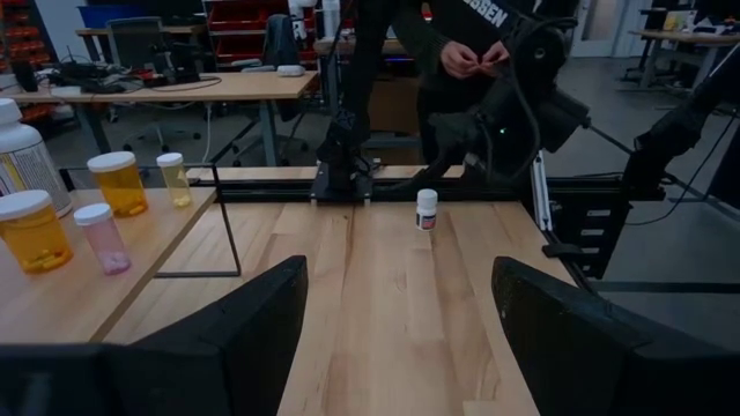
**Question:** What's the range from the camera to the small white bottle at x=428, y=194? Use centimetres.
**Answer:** 64.3 cm from the camera.

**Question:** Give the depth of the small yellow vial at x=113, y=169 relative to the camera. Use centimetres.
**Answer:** Around 40.8 cm.

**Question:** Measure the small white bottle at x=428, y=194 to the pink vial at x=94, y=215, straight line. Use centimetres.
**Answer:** That's roughly 46.8 cm.

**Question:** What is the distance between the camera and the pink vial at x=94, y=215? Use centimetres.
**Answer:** Its depth is about 31.6 cm.

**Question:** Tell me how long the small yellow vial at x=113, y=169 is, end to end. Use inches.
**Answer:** Best guess, 2.9 in.

